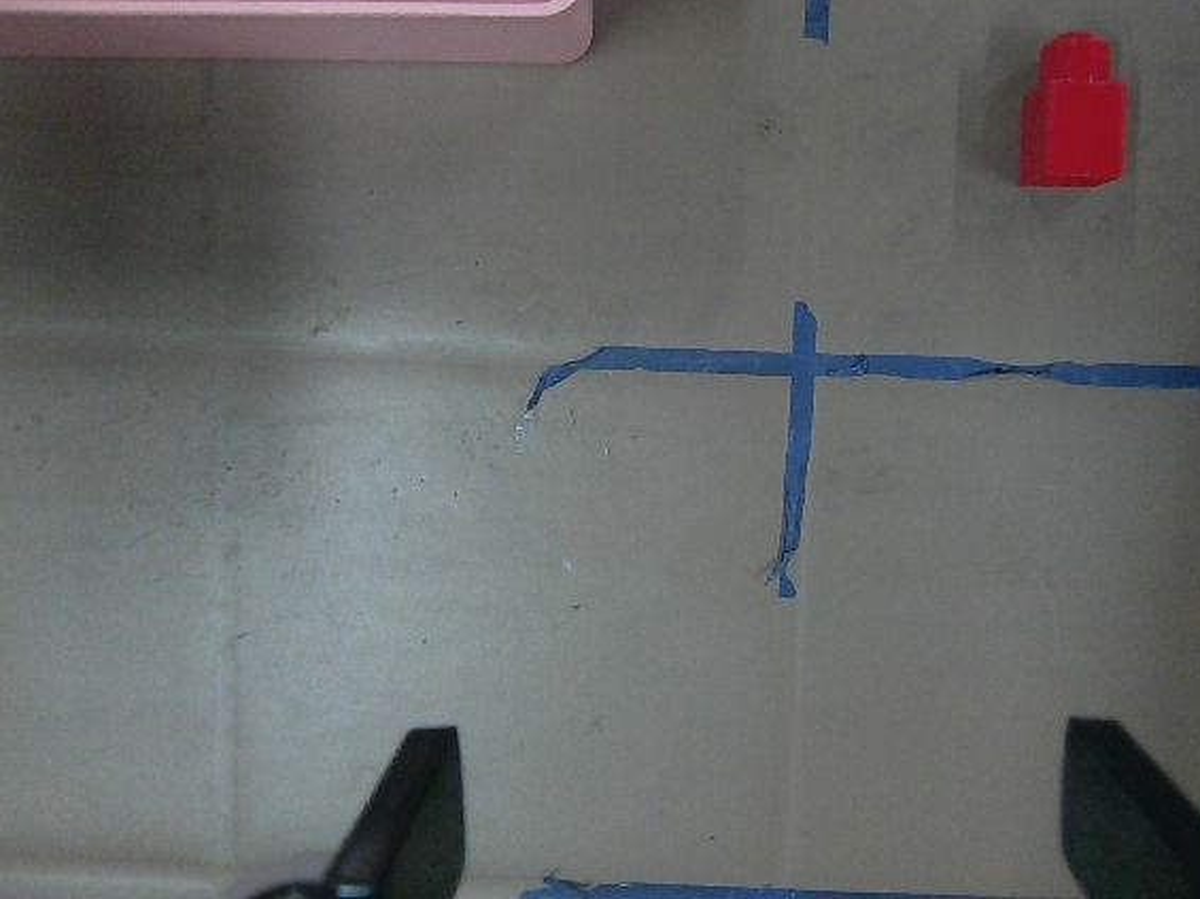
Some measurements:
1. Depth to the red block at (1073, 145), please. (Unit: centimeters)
38.0 cm
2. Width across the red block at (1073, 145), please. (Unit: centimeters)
3.9 cm
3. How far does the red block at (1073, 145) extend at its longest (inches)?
2.4 in
